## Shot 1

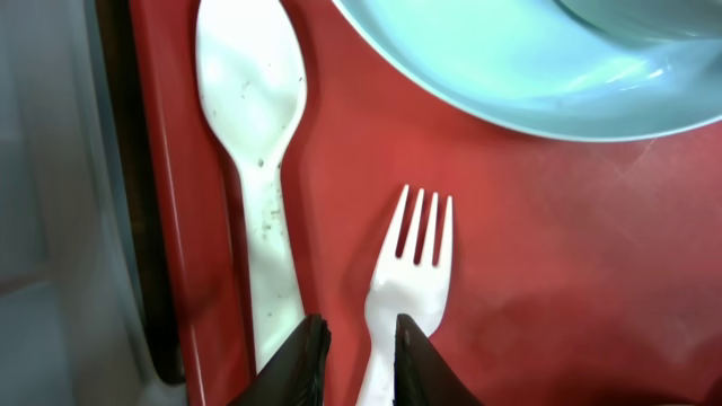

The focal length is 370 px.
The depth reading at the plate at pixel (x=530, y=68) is 11cm.
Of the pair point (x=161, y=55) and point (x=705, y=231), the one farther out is point (x=705, y=231).
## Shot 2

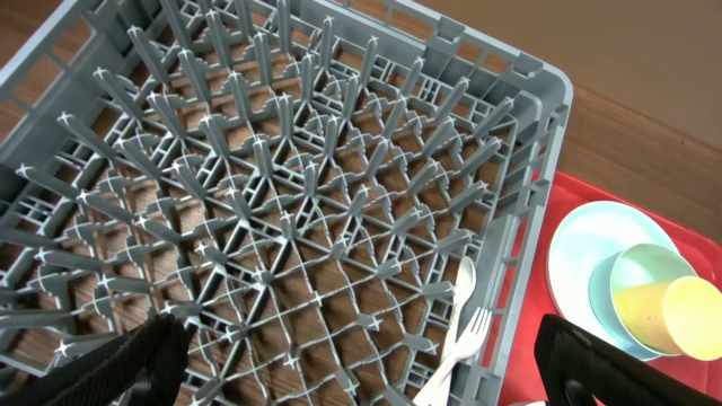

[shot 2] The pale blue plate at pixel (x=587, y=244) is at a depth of 45cm.
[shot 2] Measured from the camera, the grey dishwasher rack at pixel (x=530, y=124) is 45cm away.
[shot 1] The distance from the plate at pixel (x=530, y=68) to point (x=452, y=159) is 4cm.
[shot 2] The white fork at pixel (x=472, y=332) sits 33cm from the camera.
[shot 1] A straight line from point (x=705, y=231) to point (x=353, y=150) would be 13cm long.
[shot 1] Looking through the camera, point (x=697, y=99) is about 11cm away.
